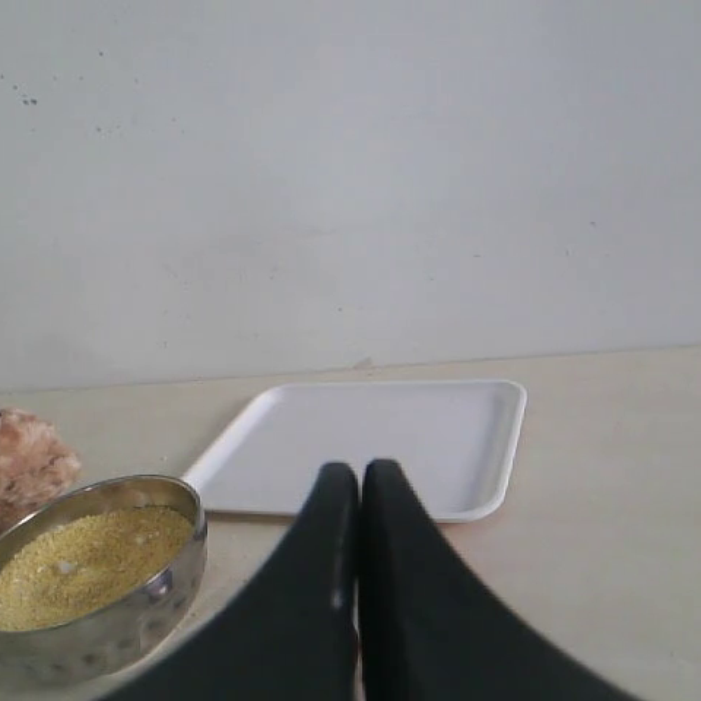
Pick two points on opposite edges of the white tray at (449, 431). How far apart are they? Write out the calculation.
Physical span ≈ 25.9 cm
Edge pixels: (201, 455), (514, 450)
Apparent span = √((514 - 201)² + (455 - 450)²) = 313 px
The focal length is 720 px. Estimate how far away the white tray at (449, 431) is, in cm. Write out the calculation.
Depth = focal length · physical span / apparent span = 720 · 25.9 / 313 = 59.6 cm
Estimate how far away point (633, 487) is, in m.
0.480
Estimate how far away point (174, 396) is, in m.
0.762
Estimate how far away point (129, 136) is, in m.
0.669
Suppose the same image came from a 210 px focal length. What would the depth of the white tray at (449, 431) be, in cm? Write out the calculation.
Depth = focal length · physical span / apparent span = 210 · 25.9 / 313 = 17.4 cm
